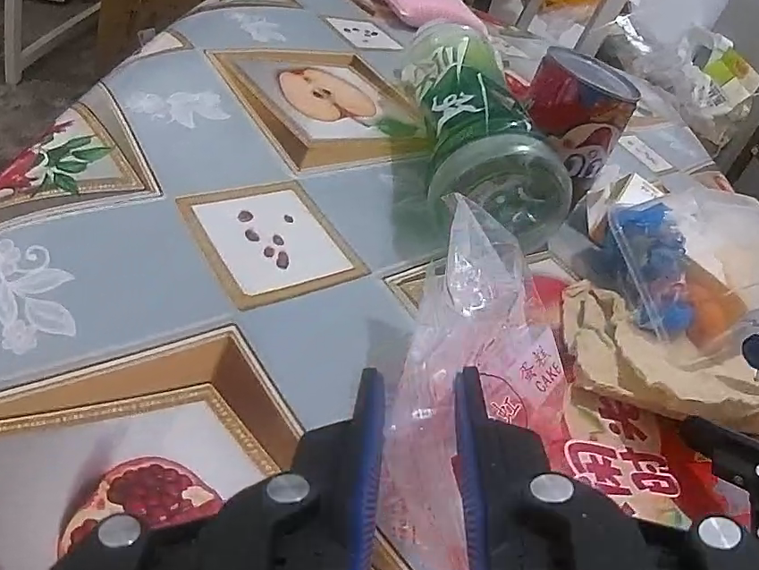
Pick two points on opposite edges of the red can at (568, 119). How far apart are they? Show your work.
Actual size ≈ 6.0 cm
Opposite edges: (527, 96), (613, 146)
Apparent size = √((613 − 527)² + (146 − 96)²) = 99 px
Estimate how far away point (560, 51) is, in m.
0.319
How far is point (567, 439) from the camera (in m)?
0.201
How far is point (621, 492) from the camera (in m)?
0.187
